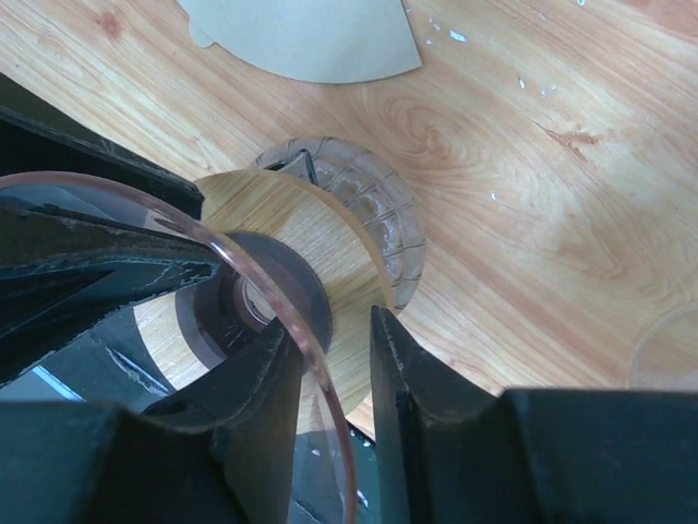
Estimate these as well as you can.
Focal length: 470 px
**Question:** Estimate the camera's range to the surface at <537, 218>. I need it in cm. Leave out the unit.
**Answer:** 23.6

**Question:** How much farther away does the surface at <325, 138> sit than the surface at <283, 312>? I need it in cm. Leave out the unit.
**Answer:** 12.9

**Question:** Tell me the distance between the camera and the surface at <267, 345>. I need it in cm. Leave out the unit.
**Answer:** 10.5

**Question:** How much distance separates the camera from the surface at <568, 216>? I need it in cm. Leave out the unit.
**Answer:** 23.1

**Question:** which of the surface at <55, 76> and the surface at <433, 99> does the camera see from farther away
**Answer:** surface at <55, 76>

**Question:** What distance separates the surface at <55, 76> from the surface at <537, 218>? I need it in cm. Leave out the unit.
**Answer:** 29.7

